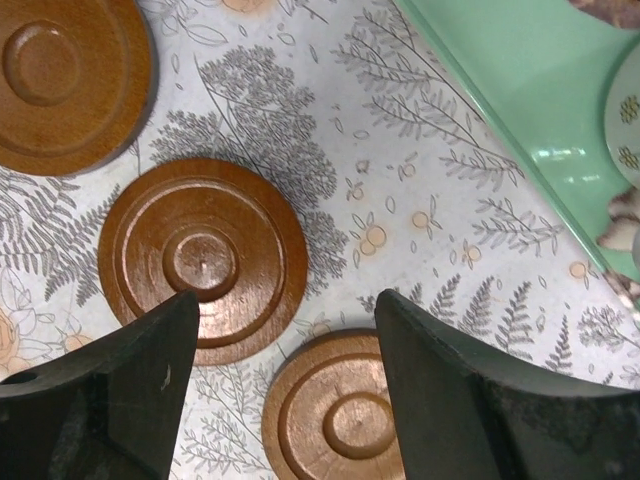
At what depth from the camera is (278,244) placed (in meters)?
0.219

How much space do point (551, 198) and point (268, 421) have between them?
185mm

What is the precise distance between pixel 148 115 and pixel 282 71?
7.1 cm

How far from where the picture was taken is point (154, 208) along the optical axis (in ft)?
0.703

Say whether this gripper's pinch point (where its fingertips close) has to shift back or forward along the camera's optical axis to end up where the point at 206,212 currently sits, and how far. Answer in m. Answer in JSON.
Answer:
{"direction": "forward", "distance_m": 0.068}

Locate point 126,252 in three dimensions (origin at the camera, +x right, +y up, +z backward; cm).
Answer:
(-10.1, -0.6, -21.7)

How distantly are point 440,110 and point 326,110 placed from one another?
5.7 centimetres

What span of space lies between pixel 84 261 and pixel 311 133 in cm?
14.1

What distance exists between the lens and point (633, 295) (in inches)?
9.31

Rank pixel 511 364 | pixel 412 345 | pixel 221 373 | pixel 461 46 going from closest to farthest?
1. pixel 511 364
2. pixel 412 345
3. pixel 461 46
4. pixel 221 373

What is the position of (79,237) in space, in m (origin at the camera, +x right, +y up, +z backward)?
(-0.131, 0.001, -0.225)

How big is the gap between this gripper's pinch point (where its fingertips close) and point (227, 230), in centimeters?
8.3

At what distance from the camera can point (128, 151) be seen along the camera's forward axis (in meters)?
0.219

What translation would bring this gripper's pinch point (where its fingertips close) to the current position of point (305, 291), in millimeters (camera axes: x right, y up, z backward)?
(3, -8, -85)

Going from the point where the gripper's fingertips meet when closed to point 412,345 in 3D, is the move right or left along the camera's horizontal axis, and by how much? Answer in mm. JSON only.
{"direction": "right", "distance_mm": 34}

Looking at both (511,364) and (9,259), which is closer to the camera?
(511,364)

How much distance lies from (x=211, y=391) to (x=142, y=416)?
0.523ft

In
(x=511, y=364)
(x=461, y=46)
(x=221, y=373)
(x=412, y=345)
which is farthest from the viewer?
(x=221, y=373)

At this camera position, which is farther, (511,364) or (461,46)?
(461,46)

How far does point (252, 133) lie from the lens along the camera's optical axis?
0.220 m

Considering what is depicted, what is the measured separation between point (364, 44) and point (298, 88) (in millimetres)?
38

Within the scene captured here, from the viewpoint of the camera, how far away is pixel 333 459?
241mm

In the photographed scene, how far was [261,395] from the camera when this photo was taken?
0.796 ft

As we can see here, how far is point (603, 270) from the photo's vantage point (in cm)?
21.8

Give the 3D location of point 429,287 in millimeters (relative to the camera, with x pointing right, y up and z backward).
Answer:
(58, -25, -236)

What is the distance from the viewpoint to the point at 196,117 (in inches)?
8.57

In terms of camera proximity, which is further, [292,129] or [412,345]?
[292,129]
